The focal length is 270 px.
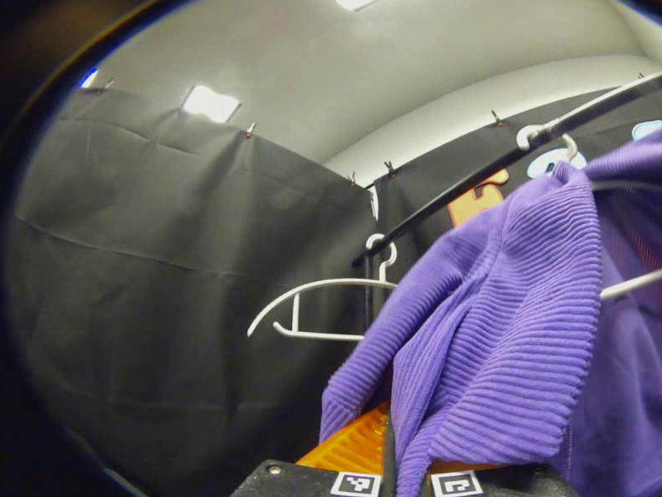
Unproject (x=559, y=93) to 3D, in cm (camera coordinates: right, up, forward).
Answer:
(128.3, 121.1, 95.2)

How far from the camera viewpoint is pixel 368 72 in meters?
1.555

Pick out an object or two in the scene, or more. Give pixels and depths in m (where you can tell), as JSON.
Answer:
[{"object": "empty white hanger", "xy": [308, 303]}, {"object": "black rail", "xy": [544, 141], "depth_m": 0.172}, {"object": "purple ribbed garment", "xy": [526, 328]}]

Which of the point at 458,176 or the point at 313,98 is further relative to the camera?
the point at 313,98

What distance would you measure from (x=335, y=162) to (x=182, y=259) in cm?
193.8

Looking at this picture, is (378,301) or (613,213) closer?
(613,213)

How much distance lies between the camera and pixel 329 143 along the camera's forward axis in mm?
2275

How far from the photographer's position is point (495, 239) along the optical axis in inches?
5.41

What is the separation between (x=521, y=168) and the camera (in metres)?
0.653

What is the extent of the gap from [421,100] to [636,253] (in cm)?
221.6

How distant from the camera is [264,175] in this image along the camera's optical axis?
0.904 m

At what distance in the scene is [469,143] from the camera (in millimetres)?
864

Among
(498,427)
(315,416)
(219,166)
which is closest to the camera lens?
(498,427)

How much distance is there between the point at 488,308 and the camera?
0.106m

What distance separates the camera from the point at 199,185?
2.374ft

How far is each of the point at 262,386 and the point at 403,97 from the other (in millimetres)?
2215

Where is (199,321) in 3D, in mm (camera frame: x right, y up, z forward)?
(-345, -190, 604)

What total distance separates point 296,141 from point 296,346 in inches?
81.35
